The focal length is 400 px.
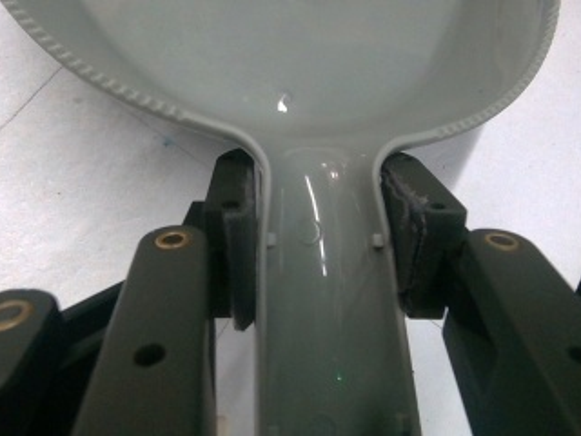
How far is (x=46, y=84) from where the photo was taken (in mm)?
127

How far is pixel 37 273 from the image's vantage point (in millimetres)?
116

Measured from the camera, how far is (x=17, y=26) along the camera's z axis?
0.129 meters

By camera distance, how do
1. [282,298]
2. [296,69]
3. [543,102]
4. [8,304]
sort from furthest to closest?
[543,102] → [296,69] → [282,298] → [8,304]

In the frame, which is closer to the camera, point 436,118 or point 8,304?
point 8,304

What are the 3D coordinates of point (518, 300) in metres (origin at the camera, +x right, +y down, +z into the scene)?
(0.037, 0.013, 0.063)

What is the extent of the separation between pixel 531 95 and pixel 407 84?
0.062m

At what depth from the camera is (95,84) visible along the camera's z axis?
0.096 m

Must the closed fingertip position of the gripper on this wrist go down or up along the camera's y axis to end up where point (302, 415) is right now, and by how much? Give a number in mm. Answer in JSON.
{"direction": "down", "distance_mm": 43}

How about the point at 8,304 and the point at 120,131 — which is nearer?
the point at 8,304

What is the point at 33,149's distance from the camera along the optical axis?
12.3cm

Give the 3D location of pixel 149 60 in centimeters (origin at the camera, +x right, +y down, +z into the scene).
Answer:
(-4.5, -5.0, 12.5)

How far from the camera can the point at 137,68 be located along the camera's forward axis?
0.400ft

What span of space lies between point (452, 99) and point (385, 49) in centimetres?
3.6

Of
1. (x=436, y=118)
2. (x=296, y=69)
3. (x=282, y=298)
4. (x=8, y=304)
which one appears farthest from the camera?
(x=296, y=69)

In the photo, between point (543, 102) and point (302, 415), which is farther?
point (543, 102)

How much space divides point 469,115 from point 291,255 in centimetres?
6.6

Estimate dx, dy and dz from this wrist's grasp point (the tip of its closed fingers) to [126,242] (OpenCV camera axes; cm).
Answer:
(-5.6, 1.2, 1.5)

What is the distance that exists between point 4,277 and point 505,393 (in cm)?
12.9

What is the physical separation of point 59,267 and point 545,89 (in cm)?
19.8

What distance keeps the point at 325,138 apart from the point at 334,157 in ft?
0.048

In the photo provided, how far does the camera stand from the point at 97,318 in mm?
73

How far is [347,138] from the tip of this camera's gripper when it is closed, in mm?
24

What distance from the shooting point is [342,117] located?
13.6cm

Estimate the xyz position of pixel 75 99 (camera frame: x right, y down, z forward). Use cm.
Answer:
(-7.1, -3.9, 12.8)

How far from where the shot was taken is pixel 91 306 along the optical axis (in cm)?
7.3

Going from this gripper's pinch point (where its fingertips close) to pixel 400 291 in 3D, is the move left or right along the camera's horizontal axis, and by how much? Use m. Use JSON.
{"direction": "right", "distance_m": 0.020}
